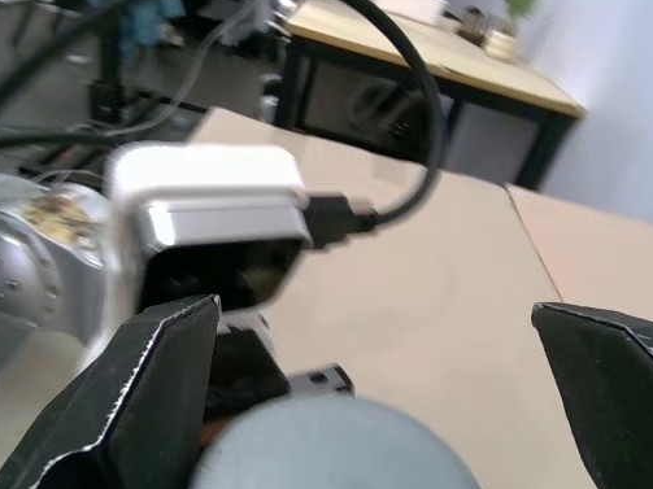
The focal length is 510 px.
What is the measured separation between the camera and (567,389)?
0.088 meters

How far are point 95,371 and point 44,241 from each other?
0.173 m

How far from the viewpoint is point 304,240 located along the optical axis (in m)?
0.133

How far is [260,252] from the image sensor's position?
0.423ft

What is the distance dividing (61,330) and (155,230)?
149 millimetres

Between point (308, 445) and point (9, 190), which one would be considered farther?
point (9, 190)

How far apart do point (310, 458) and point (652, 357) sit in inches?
1.94

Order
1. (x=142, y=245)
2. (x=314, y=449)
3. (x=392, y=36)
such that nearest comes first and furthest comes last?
(x=314, y=449) < (x=142, y=245) < (x=392, y=36)

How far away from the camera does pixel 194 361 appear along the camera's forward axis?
0.269 ft

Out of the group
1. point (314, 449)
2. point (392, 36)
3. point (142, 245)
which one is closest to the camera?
point (314, 449)

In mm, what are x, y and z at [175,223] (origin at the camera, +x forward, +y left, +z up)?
(116, 34, 5)

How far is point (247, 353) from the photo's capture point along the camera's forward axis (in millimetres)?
154

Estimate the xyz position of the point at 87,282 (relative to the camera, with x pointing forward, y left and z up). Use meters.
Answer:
(0.213, 0.098, -0.016)

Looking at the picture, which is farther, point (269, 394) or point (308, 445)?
point (269, 394)

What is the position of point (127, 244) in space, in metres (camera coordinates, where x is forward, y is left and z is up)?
(0.124, 0.047, 0.000)

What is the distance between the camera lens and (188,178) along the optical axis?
0.120 metres

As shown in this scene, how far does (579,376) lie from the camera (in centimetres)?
8.4

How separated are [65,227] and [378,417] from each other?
18.7 cm

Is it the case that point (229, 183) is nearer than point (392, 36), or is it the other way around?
point (229, 183)

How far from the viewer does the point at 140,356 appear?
0.221 feet

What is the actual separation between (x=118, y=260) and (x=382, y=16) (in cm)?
12.2

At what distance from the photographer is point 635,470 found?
0.070m

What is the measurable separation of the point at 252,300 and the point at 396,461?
0.082m
